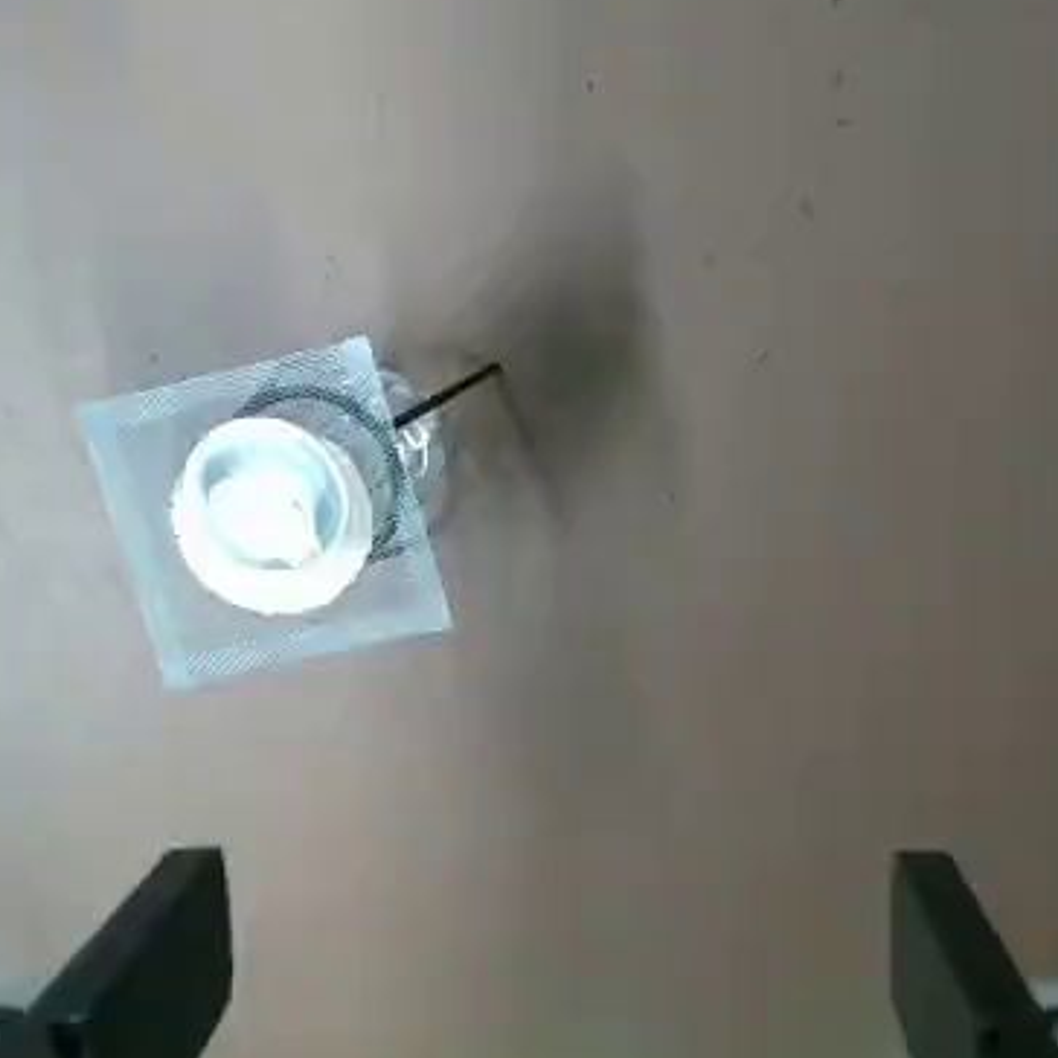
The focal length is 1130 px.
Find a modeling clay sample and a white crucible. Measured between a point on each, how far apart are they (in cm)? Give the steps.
Modeling clay sample: pixel (271, 518), depth ≈ 46.2 cm
White crucible: pixel (216, 530), depth ≈ 46.4 cm
Difference in the image plane ≈ 2.4 cm
Depth difference = 46.4 - 46.2 = 0.2 cm
Distance = sqrt(difference in the image plane^2 + depth difference^2) = sqrt(2.4^2 + 0.2^2) = 2.4 cm
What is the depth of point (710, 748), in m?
0.61
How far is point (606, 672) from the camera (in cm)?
60.8
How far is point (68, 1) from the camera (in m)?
0.55
